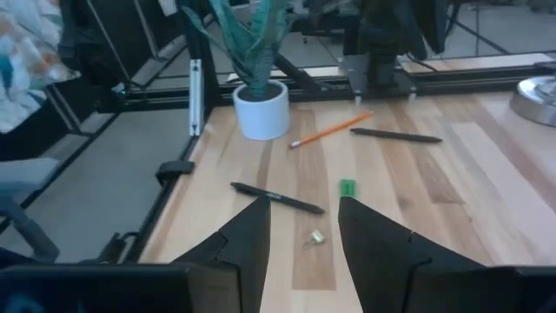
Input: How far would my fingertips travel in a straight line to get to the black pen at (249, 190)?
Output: 29.9 cm in a straight line.
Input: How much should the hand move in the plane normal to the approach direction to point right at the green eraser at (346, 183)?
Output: It's 8.3 cm right and 11.6 cm down in the gripper's frame.
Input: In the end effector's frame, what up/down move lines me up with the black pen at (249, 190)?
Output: The TCP, moving up or down in gripper coordinates to center on the black pen at (249, 190), needs to go 12.9 cm down.
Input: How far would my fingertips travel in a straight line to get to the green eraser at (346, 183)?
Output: 30.0 cm in a straight line.
